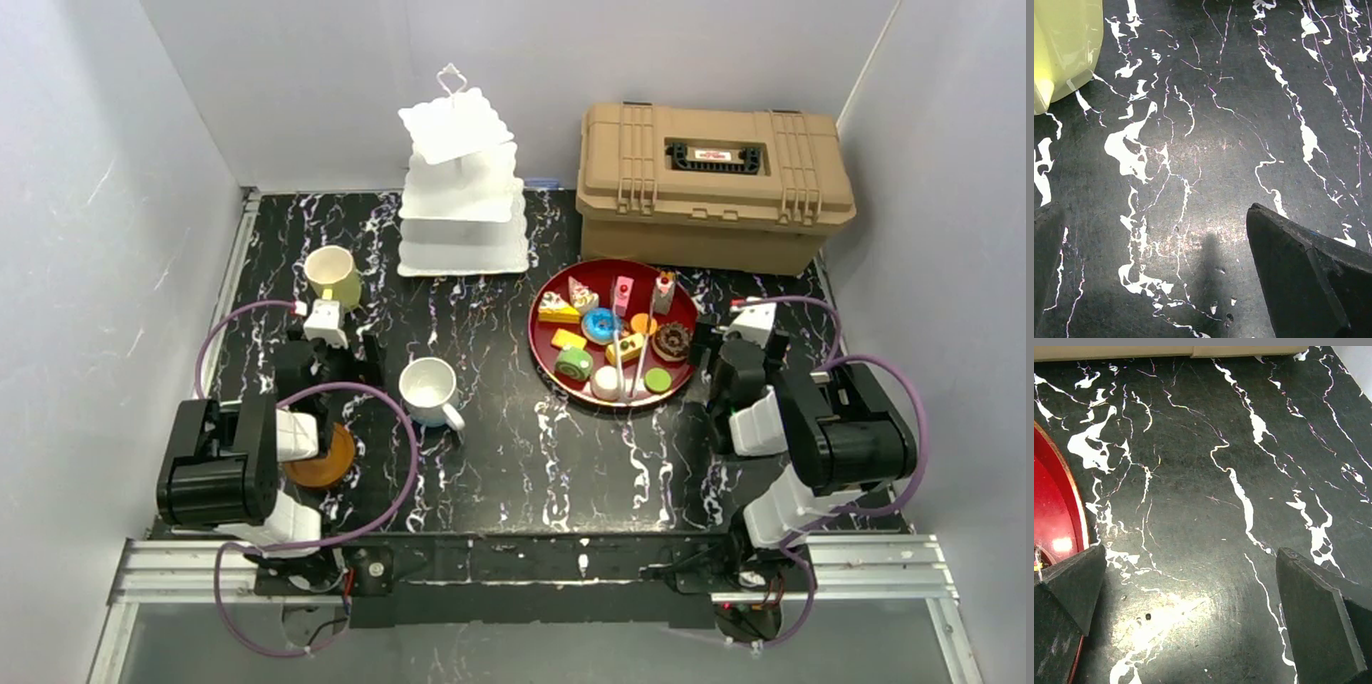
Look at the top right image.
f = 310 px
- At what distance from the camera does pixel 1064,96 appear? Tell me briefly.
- In this image, the depth of pixel 1064,96 is roughly 18.6cm.
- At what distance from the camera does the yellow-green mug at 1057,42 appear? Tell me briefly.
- In this image, the depth of the yellow-green mug at 1057,42 is roughly 14.1cm.
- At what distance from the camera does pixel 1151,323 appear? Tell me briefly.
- In this image, the depth of pixel 1151,323 is roughly 15.8cm.
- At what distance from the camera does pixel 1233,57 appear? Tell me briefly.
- In this image, the depth of pixel 1233,57 is roughly 23.7cm.
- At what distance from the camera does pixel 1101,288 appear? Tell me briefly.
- In this image, the depth of pixel 1101,288 is roughly 15.8cm.
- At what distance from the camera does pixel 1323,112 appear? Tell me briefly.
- In this image, the depth of pixel 1323,112 is roughly 23.5cm.
